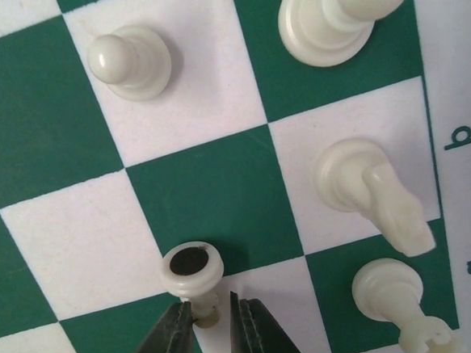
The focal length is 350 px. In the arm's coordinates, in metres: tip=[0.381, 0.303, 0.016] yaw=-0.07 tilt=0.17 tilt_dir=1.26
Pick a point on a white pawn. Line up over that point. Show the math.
White pawn: at (128, 54)
Spot straight below the gripper: (219, 319)
Offset right in the picture: about -0.016 m
Offset up in the picture: about 0.067 m
Picture right, in the arm's axes = (cos(yaw), sin(yaw)) = (cos(-0.07), sin(-0.07)) = (0.998, -0.070)
Picture up, in the arm's axes = (-sin(yaw), cos(yaw)) = (0.070, 0.998)
Move = offset right * picture right + offset up * picture up = -0.016 * (0.998, -0.070) + 0.067 * (0.070, 0.998) = (-0.011, 0.068) m
Target = tip + move = (0.381, 0.303) + (-0.011, 0.068) = (0.370, 0.371) m
Length of the move = sqrt((-0.011)^2 + 0.068^2) = 0.069 m
Lined up already (within 0.02 m)? 0.069 >= 0.02, so no
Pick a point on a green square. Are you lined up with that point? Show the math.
Green square: at (12, 89)
Spot straight below the gripper: (219, 319)
Offset right in the picture: about -0.048 m
Offset up in the picture: about 0.062 m
Picture right, in the arm's axes = (cos(yaw), sin(yaw)) = (cos(-0.07), sin(-0.07)) = (0.998, -0.070)
Picture up, in the arm's axes = (-sin(yaw), cos(yaw)) = (0.070, 0.998)
Move = offset right * picture right + offset up * picture up = -0.048 * (0.998, -0.070) + 0.062 * (0.070, 0.998) = (-0.044, 0.065) m
Target = tip + move = (0.381, 0.303) + (-0.044, 0.065) = (0.337, 0.368) m
Length of the move = sqrt((-0.044)^2 + 0.065^2) = 0.078 m
Lined up (within 0.02 m)? 0.078 >= 0.02, so no
